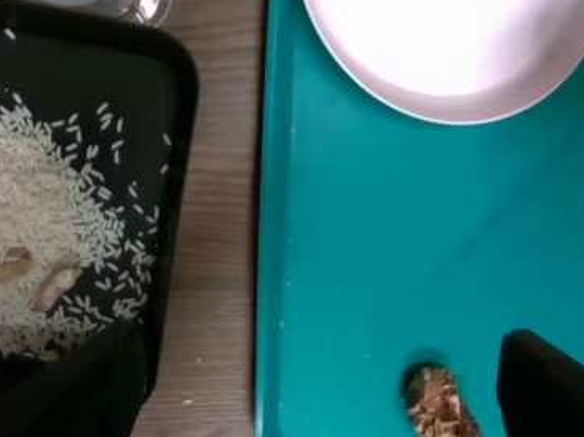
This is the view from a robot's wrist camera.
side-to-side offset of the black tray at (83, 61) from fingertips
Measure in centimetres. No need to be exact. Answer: 12 cm to the left
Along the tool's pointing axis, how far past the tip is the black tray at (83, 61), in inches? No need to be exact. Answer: 7 in
